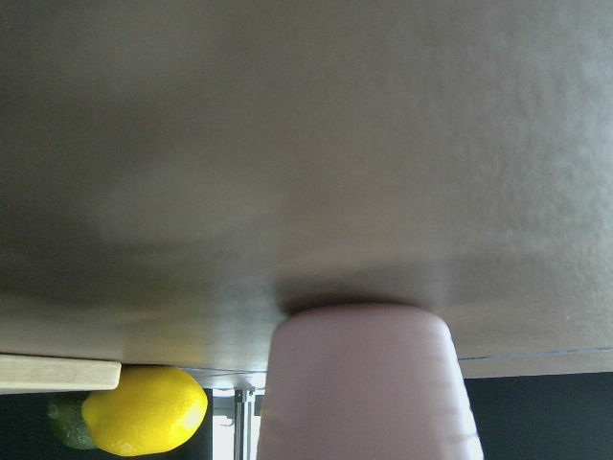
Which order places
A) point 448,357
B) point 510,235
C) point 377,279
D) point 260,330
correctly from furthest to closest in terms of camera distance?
point 260,330
point 448,357
point 377,279
point 510,235

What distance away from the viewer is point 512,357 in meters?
0.331

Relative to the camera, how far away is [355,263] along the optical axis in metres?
0.093

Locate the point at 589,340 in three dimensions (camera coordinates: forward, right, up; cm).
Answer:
(24.1, 15.4, -6.1)

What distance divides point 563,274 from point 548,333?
0.122 metres

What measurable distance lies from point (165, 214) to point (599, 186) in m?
0.062

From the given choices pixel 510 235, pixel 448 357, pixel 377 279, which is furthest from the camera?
pixel 448 357

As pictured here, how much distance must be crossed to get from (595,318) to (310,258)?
0.140 meters

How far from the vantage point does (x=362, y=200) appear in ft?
0.208

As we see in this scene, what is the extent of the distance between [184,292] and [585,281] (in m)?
0.102

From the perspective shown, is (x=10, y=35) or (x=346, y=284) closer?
(x=10, y=35)

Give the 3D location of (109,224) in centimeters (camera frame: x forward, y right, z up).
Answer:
(7.0, -3.1, 0.1)

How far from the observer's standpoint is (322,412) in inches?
4.49

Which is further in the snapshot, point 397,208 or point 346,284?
point 346,284

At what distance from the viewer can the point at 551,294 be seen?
12.7 cm

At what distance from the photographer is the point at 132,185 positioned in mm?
57

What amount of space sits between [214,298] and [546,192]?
88 mm

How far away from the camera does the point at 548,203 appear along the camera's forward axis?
0.066 metres

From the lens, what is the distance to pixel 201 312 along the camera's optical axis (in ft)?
0.464

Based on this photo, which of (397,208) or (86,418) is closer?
(397,208)

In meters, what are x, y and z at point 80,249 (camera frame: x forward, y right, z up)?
(0.081, -0.042, -0.004)

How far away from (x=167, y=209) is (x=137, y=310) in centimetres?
8.0

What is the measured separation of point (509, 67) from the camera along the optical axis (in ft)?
0.125
